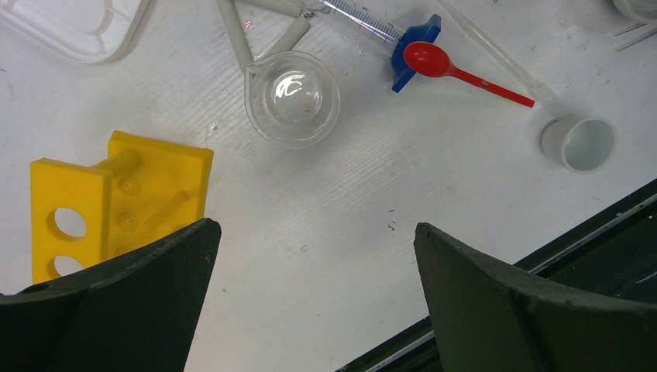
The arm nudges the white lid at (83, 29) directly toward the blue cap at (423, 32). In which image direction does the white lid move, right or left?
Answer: right
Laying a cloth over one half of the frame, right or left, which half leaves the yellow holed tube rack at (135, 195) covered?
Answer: left
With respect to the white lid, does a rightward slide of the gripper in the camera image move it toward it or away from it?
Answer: away from it
